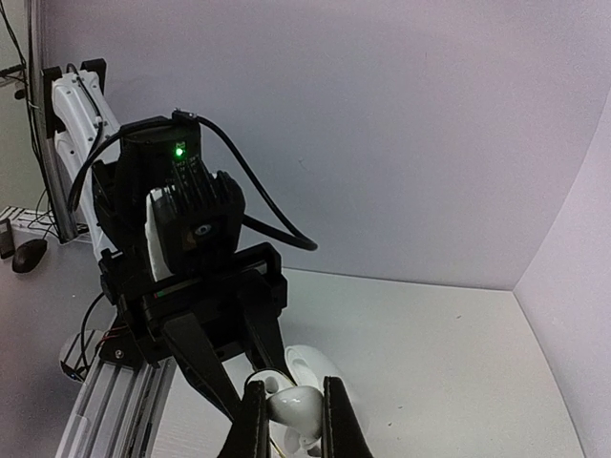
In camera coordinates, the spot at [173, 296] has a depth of 17 centimetres.
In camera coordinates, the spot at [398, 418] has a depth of 42 centimetres.
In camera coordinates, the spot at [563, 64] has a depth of 39 centimetres.
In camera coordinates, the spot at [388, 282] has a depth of 66 centimetres.
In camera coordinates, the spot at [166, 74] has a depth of 45 centimetres.
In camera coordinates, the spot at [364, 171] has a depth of 54 centimetres.
